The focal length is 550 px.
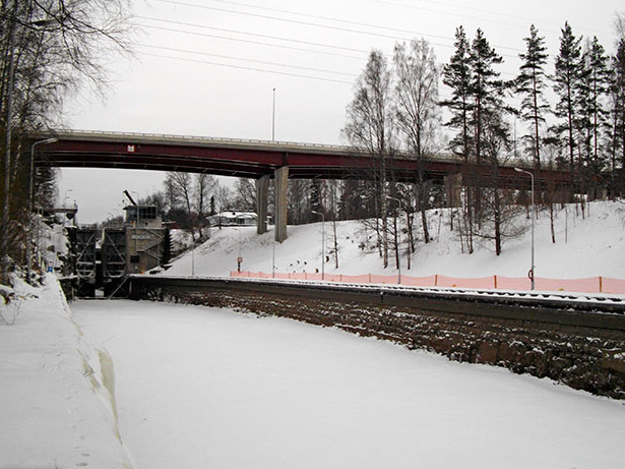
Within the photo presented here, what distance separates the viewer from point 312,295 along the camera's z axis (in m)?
30.1

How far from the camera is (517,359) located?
15633 mm

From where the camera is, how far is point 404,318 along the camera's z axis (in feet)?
71.3

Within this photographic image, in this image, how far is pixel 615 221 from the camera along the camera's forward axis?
32968mm

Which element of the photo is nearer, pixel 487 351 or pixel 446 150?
pixel 487 351

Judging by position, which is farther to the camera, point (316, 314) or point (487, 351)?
point (316, 314)

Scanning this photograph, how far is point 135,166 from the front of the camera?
63815mm

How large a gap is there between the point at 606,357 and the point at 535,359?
2.38 m

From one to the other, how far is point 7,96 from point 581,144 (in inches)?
1540

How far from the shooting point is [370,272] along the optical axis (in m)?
42.5

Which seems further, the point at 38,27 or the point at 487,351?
the point at 487,351

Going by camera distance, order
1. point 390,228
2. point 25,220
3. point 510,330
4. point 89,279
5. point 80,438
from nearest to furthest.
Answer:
1. point 80,438
2. point 510,330
3. point 25,220
4. point 390,228
5. point 89,279

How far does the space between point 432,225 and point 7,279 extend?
3635cm

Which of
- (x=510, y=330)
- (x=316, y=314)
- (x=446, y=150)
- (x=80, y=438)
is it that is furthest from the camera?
(x=446, y=150)

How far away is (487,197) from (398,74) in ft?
34.8

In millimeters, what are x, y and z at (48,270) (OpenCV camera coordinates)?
(-22140, 2980, 46908)

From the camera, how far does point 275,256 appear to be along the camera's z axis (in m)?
57.0

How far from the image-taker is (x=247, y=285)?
39.4 meters

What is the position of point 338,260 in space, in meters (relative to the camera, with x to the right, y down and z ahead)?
(2.39, 2.37, 49.28)

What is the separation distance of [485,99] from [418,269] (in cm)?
1347

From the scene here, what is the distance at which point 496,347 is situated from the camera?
16604 millimetres

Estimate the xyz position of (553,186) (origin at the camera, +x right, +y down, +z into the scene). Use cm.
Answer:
(1671, -331, 3752)

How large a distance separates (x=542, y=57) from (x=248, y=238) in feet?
127
